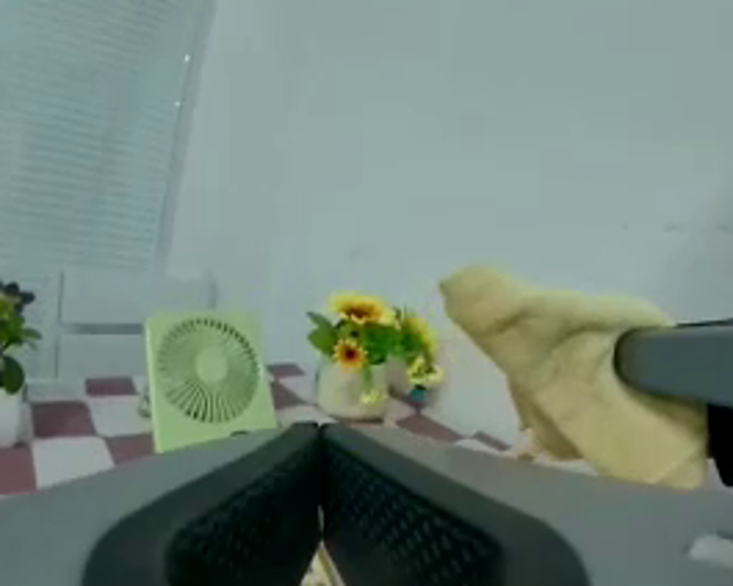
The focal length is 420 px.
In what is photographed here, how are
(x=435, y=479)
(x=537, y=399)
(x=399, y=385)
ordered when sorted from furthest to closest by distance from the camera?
(x=399, y=385)
(x=537, y=399)
(x=435, y=479)

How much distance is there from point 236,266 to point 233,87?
43.2cm

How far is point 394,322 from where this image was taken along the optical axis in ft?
1.896

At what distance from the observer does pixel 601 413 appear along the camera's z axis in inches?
7.03

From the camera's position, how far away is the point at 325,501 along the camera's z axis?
107 mm

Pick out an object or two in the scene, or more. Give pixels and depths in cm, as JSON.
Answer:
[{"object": "cloth", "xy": [562, 349], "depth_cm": 19.1}]

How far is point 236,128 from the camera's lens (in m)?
0.888

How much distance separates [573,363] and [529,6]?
1.935ft

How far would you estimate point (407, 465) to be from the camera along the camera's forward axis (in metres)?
0.087

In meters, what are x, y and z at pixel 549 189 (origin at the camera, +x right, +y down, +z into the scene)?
(0.244, -0.131, 0.524)

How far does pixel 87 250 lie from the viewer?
0.751 m

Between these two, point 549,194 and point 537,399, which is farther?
point 549,194

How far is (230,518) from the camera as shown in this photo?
6.9 cm

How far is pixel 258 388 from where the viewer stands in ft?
1.444

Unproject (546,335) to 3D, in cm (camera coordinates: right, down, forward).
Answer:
(8.4, 2.1, 19.2)

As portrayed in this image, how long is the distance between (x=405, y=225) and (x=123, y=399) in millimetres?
498

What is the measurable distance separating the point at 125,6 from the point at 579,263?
3.219 ft

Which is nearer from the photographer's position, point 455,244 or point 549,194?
point 549,194
